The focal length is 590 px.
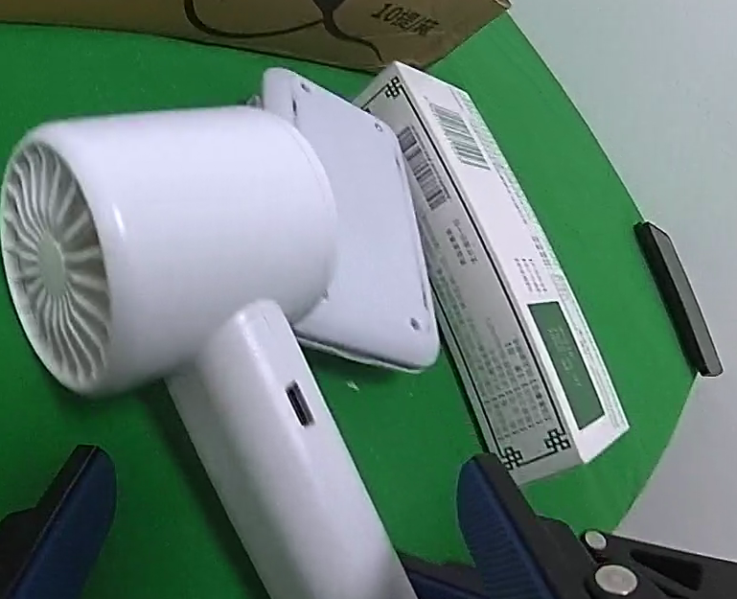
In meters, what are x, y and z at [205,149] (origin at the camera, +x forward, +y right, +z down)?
(0.108, -0.031, -0.029)

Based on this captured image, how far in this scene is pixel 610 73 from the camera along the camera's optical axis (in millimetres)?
647

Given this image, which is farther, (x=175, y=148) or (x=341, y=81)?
(x=341, y=81)

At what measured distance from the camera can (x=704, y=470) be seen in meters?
0.626

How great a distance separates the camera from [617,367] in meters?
0.360

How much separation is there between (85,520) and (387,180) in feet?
0.507

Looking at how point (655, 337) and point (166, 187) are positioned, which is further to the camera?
point (655, 337)

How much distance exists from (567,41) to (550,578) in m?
0.737

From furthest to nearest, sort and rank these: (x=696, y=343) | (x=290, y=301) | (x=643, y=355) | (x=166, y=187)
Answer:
(x=696, y=343) > (x=643, y=355) > (x=290, y=301) > (x=166, y=187)

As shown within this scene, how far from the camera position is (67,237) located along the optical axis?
9.5 centimetres

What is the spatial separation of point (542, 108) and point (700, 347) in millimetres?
275

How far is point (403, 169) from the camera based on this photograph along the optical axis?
0.219 meters

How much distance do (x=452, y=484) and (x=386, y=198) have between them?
102mm

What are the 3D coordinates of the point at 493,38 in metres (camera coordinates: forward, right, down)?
(0.548, 0.133, -0.262)

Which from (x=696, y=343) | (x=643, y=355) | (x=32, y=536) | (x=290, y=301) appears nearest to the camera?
(x=32, y=536)

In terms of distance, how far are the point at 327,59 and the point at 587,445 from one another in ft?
0.663

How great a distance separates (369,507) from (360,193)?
0.108 m

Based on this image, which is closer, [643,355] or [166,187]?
[166,187]

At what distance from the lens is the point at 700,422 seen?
62.9 cm

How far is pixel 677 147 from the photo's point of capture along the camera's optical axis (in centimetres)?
61.2

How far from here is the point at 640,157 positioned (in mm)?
643

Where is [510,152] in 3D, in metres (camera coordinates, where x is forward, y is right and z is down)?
(0.396, 0.101, -0.102)

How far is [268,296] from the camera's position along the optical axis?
117 millimetres
